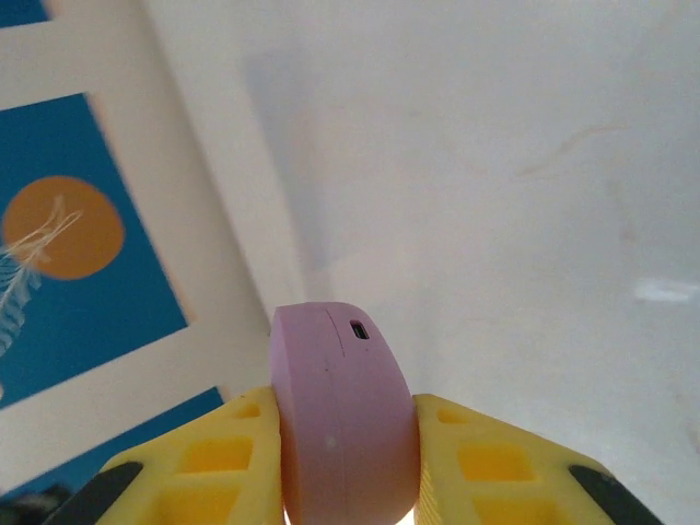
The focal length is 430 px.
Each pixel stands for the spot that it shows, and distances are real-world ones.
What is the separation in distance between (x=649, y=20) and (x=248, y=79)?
0.330 metres

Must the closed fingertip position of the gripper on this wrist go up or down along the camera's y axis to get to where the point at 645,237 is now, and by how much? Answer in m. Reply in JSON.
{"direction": "up", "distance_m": 0.041}

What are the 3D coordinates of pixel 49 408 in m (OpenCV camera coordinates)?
(-0.476, 0.233, 0.679)

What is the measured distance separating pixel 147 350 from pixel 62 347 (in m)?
0.124

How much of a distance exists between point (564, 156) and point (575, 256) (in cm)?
3.6

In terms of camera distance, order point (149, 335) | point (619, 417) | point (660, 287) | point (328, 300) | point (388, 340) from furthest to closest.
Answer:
point (149, 335) > point (328, 300) > point (388, 340) > point (619, 417) > point (660, 287)

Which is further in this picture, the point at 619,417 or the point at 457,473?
the point at 619,417

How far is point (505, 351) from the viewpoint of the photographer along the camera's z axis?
211 millimetres

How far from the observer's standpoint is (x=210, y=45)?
43.9 cm

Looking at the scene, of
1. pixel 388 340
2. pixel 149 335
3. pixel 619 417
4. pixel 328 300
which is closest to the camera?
pixel 619 417

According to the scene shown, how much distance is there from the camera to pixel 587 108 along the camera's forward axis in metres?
0.129

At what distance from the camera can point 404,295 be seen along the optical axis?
0.923ft

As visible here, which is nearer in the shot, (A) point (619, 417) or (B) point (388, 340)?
(A) point (619, 417)

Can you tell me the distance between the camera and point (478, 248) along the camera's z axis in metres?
0.198

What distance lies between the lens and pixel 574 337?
168 mm

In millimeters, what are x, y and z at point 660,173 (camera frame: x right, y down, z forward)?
(87, -25, 118)

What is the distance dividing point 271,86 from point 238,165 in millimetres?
204

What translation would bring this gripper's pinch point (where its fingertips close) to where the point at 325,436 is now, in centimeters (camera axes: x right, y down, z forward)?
(-0.5, -0.3, -2.0)

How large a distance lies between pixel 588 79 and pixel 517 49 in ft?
0.090

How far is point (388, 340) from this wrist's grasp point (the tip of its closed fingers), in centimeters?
24.2

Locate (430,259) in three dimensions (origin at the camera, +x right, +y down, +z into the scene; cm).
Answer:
(4.6, -0.2, 23.8)

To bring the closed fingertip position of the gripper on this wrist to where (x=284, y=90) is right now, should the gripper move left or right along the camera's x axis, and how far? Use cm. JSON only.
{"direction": "left", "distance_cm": 4.8}

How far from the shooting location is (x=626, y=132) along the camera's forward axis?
12.2 cm

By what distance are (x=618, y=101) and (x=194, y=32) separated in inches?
18.82

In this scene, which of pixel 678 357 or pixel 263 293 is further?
pixel 263 293

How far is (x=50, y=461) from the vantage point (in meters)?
0.684

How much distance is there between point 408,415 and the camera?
8.1 cm
